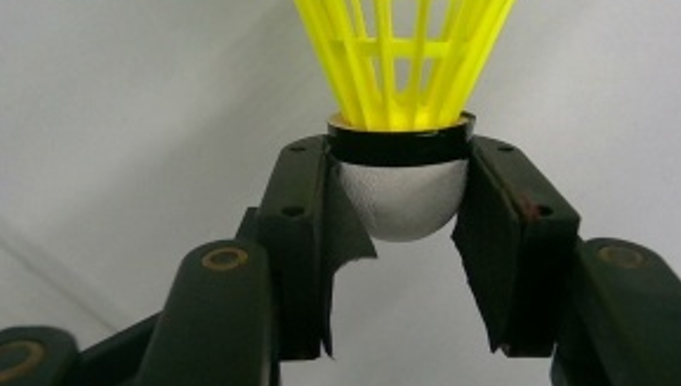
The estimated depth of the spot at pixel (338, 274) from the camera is 0.153 m.
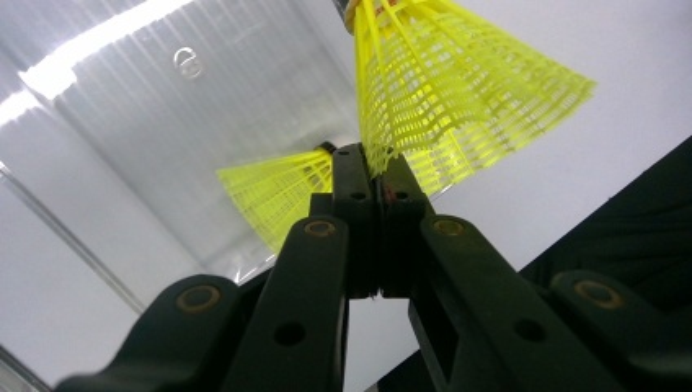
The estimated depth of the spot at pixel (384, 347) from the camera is 0.267 m.
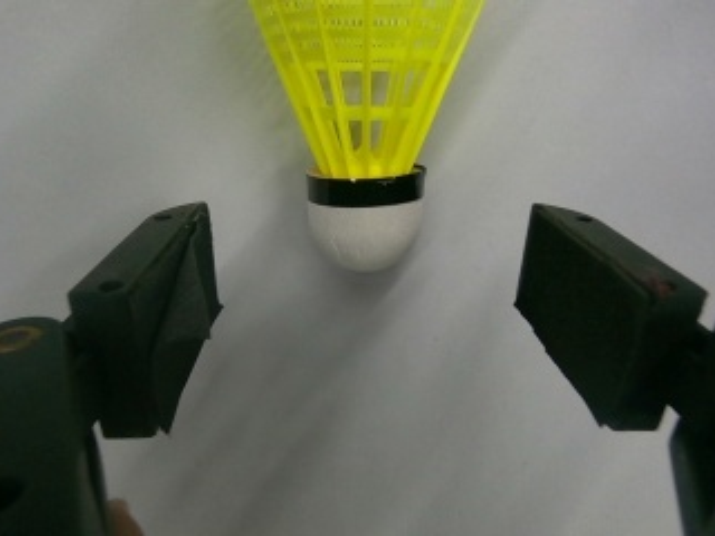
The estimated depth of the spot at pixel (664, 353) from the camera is 0.072 m.
